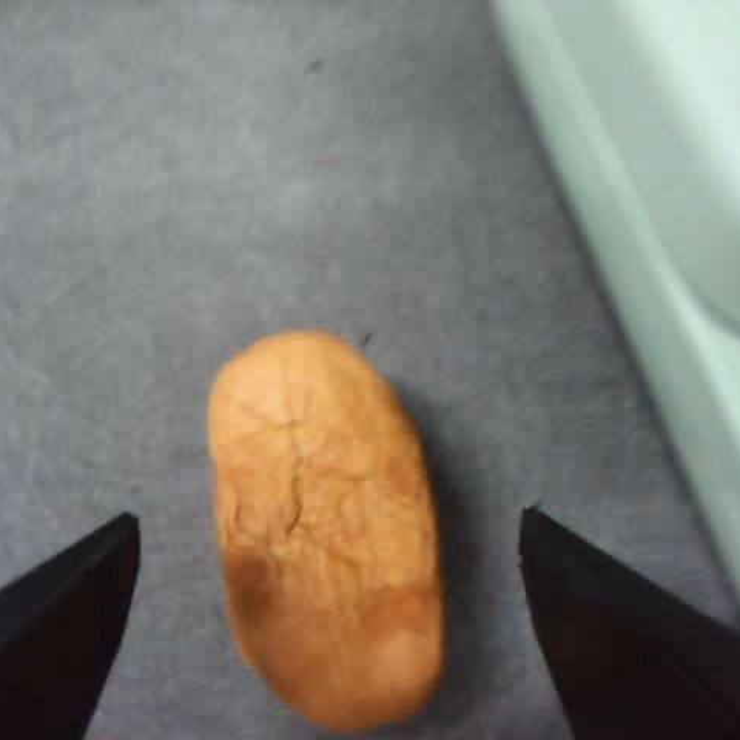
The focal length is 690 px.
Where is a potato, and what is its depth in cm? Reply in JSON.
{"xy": [324, 515], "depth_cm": 14.0}
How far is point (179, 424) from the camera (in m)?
0.205
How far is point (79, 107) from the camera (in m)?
0.248
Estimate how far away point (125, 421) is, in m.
0.206
